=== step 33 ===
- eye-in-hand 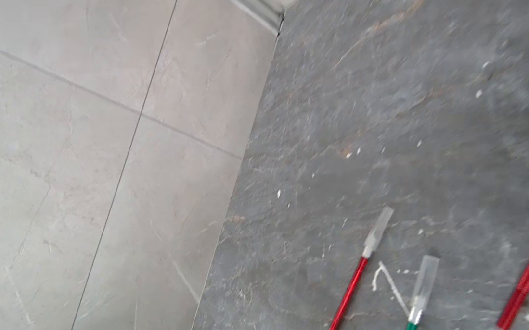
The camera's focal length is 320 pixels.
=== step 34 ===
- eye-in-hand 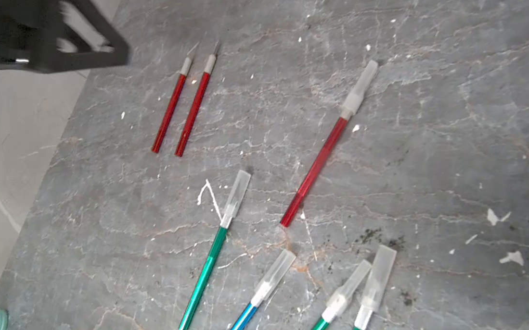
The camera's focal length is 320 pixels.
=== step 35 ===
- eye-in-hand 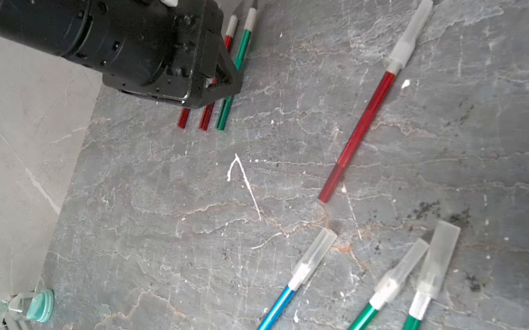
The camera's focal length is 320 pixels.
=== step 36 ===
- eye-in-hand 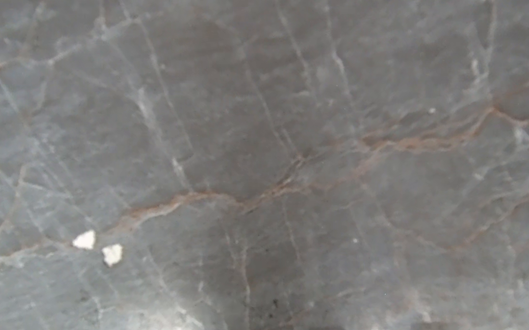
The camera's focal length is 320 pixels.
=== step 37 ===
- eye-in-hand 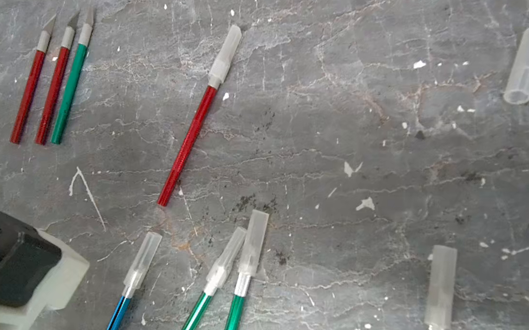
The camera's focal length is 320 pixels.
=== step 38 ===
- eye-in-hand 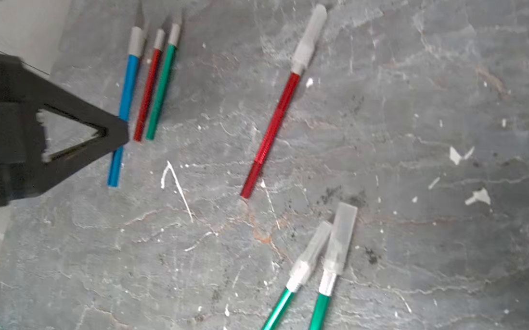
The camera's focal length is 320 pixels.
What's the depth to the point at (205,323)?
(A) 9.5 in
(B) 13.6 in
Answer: A
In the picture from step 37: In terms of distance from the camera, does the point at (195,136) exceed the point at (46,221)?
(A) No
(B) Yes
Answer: A
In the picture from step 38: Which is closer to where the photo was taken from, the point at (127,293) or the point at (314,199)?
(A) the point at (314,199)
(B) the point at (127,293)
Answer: A
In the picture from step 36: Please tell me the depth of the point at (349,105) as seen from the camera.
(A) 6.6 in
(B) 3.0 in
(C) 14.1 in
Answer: B
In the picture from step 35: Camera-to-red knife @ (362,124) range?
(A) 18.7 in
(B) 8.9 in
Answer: B
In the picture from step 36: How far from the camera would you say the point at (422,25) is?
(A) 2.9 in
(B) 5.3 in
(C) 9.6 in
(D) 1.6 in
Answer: A
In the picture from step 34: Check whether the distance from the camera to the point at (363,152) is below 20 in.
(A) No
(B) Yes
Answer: B
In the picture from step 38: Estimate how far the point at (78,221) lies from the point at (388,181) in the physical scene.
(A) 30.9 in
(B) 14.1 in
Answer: B
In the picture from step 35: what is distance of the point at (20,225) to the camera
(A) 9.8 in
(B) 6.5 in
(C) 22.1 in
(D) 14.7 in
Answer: C
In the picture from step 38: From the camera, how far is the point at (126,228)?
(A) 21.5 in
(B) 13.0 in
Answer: B
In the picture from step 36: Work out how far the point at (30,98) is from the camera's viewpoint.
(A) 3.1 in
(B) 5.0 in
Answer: A
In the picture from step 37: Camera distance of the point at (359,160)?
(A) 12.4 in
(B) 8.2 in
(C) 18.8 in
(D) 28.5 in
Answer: B
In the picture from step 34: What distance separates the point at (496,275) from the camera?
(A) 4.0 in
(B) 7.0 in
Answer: B
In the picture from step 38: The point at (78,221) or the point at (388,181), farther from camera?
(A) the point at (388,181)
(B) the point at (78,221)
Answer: B
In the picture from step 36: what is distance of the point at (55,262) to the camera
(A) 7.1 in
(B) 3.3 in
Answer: B
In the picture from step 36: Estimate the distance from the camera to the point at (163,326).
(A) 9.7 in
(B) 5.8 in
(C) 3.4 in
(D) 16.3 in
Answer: C
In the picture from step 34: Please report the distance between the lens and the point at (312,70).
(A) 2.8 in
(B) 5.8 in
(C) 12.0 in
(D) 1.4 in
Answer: C
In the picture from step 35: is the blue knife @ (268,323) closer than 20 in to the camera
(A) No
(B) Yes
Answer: B
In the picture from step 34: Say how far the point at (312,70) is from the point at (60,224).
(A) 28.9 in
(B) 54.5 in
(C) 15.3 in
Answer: C
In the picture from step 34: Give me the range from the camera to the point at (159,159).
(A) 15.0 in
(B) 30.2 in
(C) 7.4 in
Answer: A
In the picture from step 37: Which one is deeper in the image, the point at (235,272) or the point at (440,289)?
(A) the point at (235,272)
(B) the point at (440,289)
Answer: A
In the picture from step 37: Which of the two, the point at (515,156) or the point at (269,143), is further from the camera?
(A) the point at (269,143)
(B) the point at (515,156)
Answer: A
